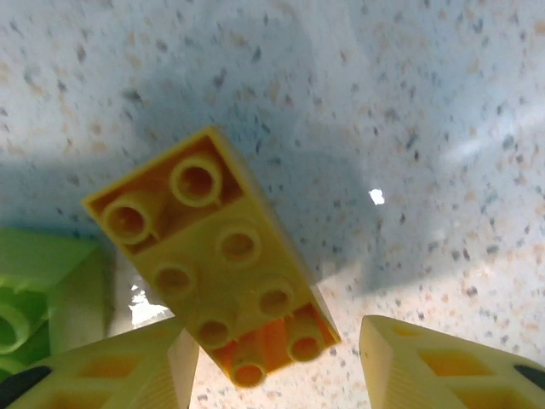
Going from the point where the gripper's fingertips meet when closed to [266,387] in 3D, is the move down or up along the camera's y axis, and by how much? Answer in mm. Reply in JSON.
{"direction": "down", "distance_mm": 28}

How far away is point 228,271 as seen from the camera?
0.075 metres

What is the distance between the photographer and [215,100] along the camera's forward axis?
0.080 metres

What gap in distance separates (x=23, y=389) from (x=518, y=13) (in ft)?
0.424

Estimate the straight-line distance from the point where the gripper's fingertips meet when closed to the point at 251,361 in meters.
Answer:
0.012

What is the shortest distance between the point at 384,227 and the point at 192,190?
0.187ft

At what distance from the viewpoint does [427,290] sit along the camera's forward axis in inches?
4.19

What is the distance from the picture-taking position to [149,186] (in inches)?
2.91

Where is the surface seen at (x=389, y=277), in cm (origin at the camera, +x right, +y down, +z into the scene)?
(3.6, 2.2, 10.3)

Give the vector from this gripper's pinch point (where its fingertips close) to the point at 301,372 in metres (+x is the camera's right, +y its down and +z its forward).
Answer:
(0.008, 0.022, 0.022)

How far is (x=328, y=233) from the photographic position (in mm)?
96

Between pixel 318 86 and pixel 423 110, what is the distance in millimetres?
28

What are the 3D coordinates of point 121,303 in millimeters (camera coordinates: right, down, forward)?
(-46, 29, 99)

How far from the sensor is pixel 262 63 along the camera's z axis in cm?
7.8

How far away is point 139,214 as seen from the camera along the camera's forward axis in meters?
0.075

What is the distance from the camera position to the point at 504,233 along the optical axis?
0.101 meters

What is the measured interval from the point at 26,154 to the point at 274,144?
62 mm

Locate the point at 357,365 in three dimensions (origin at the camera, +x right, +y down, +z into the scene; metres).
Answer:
(0.029, 0.055, 0.116)

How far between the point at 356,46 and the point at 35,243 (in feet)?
0.306

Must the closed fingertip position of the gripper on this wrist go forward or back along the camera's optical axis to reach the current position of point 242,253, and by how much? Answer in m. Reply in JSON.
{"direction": "back", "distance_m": 0.019}

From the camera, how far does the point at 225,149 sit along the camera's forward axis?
0.231ft

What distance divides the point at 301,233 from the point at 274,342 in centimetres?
3.0
